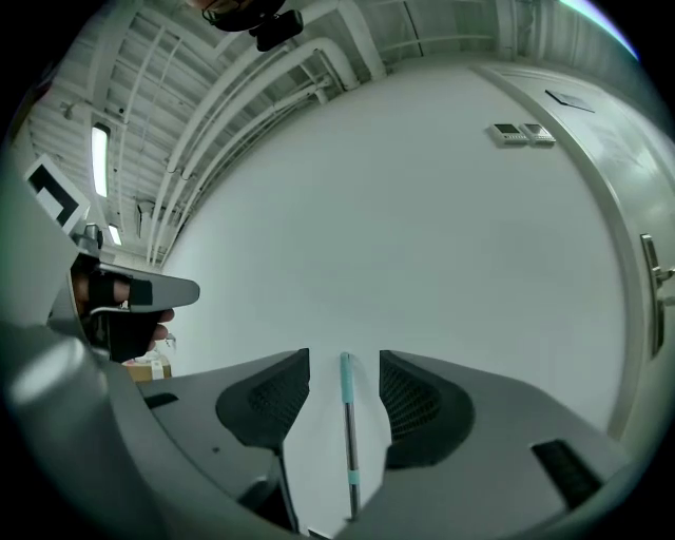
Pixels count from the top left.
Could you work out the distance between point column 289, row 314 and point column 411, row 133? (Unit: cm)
64.2
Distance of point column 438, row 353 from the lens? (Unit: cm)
23.2
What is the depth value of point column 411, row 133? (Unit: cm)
37.3
